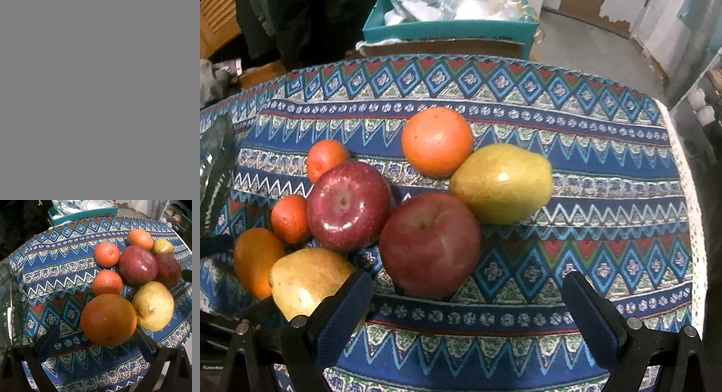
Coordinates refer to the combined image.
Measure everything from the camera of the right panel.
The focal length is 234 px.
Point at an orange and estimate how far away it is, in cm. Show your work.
Pixel: (437, 141)
Edges: (412, 166), (460, 114)
Size in the image = √((460 - 412)² + (166 - 114)²) = 71 px
Real size ≈ 5.8 cm
Distance from the camera = focal length · real size / size in the image = 234 · 5.8 / 71 = 19.1 cm
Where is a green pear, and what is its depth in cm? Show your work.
Pixel: (502, 183)
Edges: (475, 152), (534, 212)
Size in the image = √((534 - 475)² + (212 - 152)²) = 84 px
Real size ≈ 6.4 cm
Distance from the camera = focal length · real size / size in the image = 234 · 6.4 / 84 = 17.8 cm
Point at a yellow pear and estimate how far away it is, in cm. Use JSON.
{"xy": [308, 281], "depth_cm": 11.8}
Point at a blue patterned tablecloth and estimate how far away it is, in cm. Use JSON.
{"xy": [591, 198], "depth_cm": 21.1}
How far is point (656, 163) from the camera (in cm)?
21.2
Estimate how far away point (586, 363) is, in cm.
15.3
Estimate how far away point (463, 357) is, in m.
0.156
